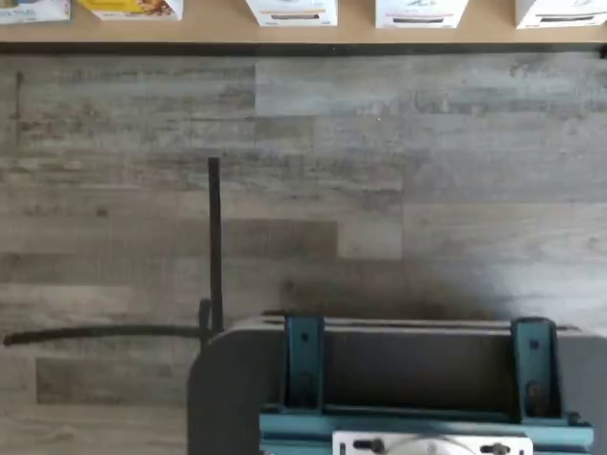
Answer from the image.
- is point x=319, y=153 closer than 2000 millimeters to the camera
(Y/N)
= Y
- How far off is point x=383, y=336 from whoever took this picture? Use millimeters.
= 626
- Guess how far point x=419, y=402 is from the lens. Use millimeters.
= 617
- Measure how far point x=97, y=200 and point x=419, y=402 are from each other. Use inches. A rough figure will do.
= 26
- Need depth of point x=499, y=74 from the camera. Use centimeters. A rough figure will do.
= 93
